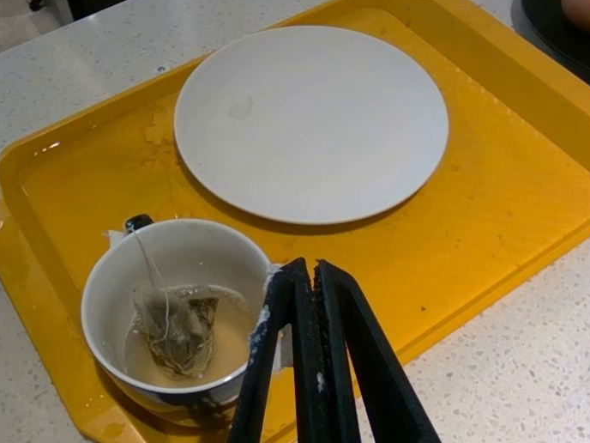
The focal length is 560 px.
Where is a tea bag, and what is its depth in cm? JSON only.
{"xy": [177, 310], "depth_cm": 30.7}
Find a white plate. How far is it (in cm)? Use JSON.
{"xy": [314, 121], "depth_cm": 43.1}
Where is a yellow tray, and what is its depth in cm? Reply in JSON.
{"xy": [531, 184], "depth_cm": 41.1}
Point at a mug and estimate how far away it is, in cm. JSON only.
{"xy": [203, 254], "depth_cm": 28.8}
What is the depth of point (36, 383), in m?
0.340
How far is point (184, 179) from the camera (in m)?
0.411
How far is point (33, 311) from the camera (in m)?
0.333
